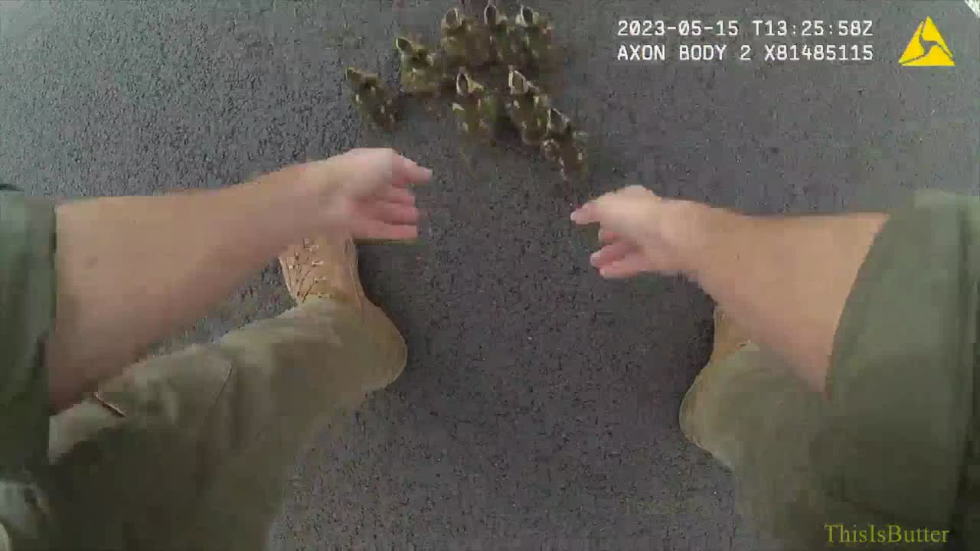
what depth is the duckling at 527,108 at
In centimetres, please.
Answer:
119.8
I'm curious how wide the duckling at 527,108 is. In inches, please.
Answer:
2.4
